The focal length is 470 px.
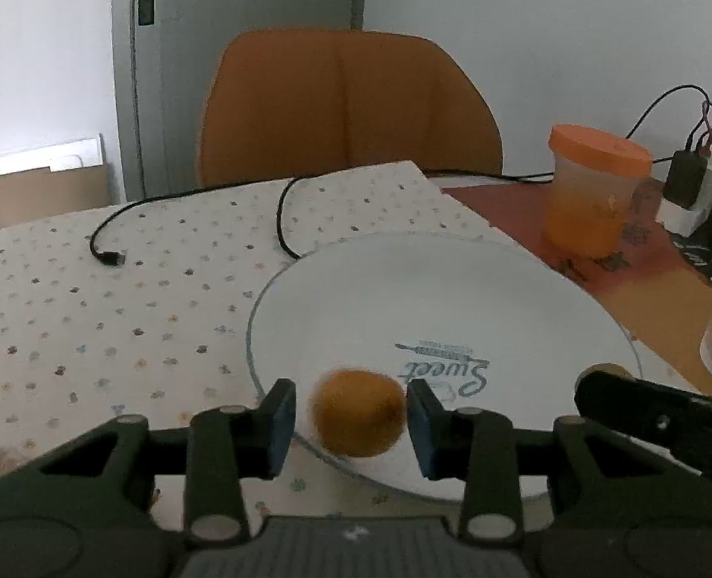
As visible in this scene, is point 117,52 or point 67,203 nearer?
point 117,52

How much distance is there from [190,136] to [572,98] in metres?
1.21

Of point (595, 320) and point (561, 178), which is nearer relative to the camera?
point (595, 320)

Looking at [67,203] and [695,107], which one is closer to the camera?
[695,107]

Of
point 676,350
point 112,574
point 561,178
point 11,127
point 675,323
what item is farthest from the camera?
point 11,127

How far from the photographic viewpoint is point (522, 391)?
0.791ft

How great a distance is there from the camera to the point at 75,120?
50.43 inches

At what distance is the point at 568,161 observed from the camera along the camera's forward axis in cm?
36.9

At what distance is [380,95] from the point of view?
683 mm

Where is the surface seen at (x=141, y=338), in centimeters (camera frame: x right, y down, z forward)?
(-12.9, 3.0, 26.1)

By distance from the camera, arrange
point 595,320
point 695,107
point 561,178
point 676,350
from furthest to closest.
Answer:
point 695,107, point 561,178, point 676,350, point 595,320

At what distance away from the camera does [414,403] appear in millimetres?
125

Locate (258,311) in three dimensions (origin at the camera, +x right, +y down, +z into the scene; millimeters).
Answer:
(-49, 11, 230)

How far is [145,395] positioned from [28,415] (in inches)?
2.79

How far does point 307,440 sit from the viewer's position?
0.556ft

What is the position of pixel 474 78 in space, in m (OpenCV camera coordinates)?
(0.308, -0.546, 1.104)

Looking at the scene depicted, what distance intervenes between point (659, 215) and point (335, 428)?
538 mm

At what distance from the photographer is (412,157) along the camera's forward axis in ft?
2.35

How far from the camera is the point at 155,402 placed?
221 mm

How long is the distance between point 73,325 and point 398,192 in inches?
13.06

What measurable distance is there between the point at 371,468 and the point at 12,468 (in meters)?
0.16

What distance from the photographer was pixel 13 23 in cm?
100.3

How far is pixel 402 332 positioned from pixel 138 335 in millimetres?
160
